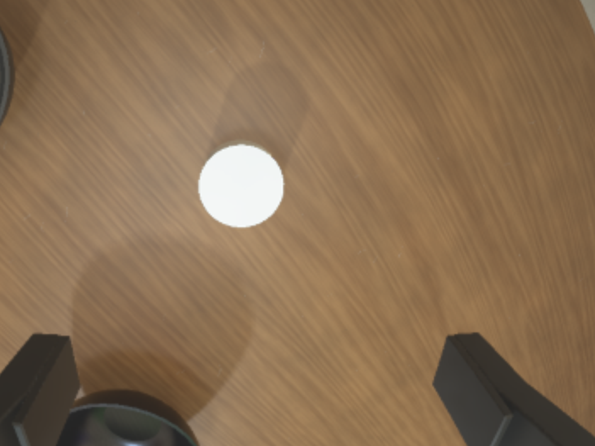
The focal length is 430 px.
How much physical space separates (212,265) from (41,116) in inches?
6.38

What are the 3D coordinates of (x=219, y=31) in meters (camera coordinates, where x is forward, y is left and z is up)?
(0.254, 0.045, 0.123)

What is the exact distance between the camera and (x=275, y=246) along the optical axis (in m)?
0.308

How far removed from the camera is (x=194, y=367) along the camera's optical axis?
0.331 metres

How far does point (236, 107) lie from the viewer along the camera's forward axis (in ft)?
0.891

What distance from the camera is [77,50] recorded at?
0.240 metres

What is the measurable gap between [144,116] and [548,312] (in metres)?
0.399

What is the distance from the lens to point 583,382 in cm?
43.0

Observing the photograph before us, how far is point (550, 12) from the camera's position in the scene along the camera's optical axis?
28.1 cm

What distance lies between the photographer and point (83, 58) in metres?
0.243

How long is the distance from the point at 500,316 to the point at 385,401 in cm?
13.4

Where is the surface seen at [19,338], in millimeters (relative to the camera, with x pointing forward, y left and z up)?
(298, 232, -95)

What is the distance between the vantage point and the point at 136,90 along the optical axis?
0.841 feet
